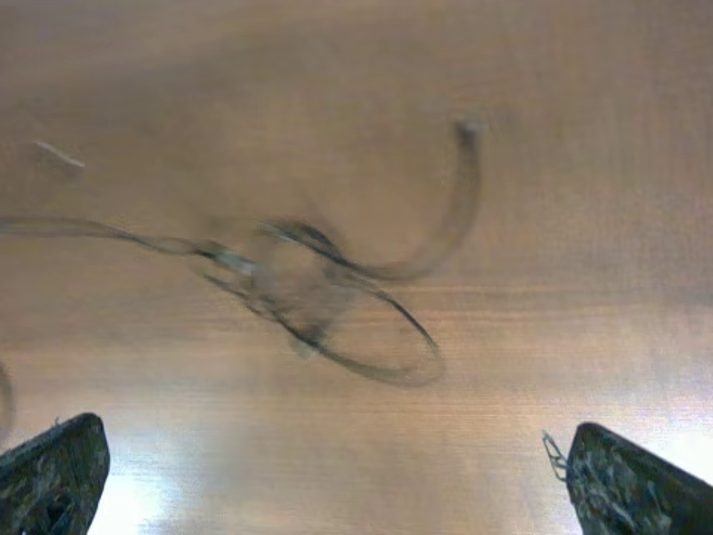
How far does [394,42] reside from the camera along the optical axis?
0.425 metres

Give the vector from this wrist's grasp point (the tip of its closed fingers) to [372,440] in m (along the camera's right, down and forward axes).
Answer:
(0.016, 0.112, 0.314)

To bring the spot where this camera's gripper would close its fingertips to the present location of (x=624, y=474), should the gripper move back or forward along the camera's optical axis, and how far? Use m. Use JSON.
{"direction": "back", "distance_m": 0.017}

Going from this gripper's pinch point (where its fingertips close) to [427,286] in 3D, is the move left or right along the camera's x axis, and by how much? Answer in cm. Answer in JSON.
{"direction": "right", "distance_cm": 6.2}

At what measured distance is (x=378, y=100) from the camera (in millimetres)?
426

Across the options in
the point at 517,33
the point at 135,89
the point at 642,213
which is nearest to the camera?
the point at 642,213

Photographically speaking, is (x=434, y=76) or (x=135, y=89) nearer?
(x=434, y=76)

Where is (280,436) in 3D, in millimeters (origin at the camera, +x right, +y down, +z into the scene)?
(-68, 150, 428)

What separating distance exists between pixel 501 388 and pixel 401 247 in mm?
139

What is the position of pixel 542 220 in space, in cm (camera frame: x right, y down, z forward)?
(14.8, -3.7, 38.8)

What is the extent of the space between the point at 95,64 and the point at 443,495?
21.30 inches

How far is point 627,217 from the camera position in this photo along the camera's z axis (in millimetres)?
374

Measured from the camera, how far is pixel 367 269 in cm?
41.8

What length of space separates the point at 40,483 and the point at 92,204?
48.4cm

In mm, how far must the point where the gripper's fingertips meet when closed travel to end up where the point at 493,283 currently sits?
320

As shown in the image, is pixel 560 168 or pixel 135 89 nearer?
pixel 560 168

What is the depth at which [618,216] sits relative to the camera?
376 millimetres

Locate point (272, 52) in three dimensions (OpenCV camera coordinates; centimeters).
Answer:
(-7.9, -20.3, 45.2)

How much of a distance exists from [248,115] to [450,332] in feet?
0.895

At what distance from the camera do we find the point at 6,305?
0.509 m

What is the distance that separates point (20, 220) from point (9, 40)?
0.209 meters

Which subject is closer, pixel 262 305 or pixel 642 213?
pixel 642 213

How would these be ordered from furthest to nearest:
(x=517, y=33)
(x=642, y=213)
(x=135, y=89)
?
(x=135, y=89), (x=517, y=33), (x=642, y=213)

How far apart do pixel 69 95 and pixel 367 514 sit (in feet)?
1.694

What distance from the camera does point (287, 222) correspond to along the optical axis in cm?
43.8

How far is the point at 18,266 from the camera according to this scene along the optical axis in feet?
1.666

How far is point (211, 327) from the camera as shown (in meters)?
0.450
